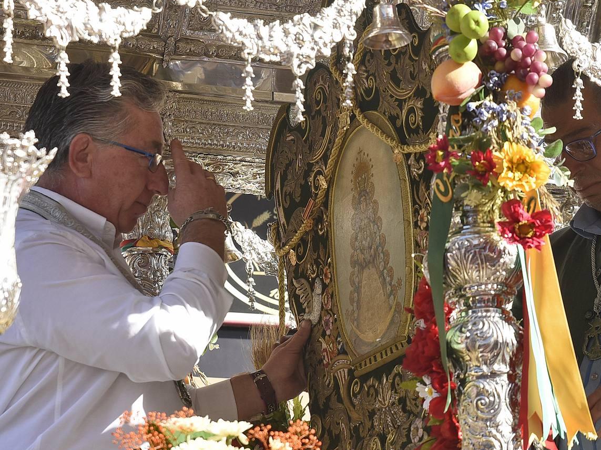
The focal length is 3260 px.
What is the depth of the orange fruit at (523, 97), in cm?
394.9
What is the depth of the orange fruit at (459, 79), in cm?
392.5
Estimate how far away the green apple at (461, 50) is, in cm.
392.7
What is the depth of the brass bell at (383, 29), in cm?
404.1
